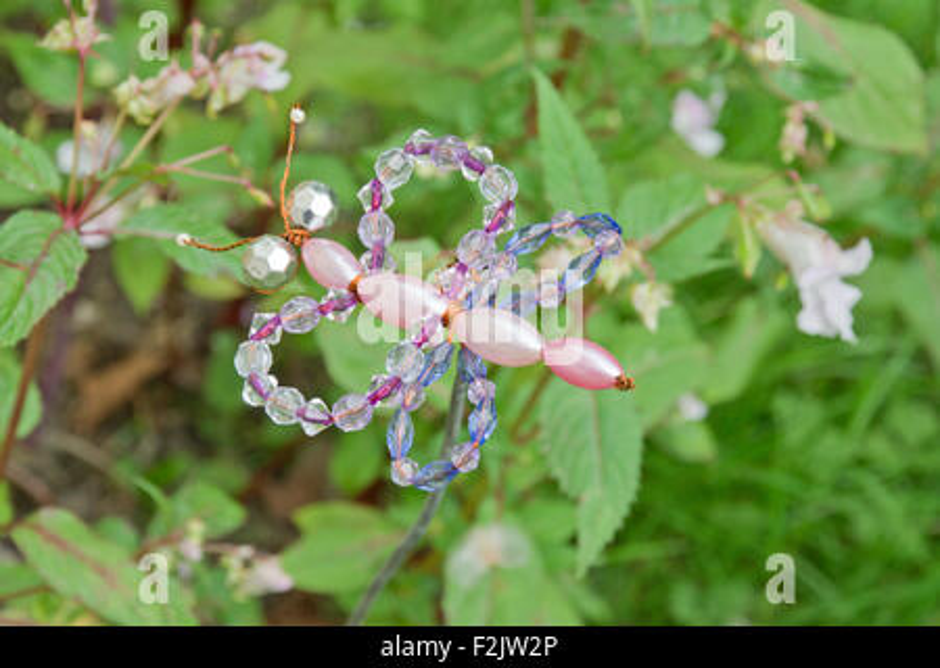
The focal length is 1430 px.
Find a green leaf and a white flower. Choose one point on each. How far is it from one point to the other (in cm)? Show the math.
Green leaf: at (592, 460), depth: about 30.4 cm
White flower: at (819, 274), depth: about 30.4 cm
Gap in the image plane: about 6.2 cm
Depth gap = 30.4 - 30.4 = 0.0 cm
Straight-line distance = sqrt(gap in the image plane^2 + depth gap^2) = sqrt(6.2^2 + 0.0^2) = 6.2 cm
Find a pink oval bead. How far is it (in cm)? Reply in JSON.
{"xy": [498, 337], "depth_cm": 22.5}
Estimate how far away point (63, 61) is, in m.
0.371
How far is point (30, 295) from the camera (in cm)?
26.7
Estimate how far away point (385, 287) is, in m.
0.226
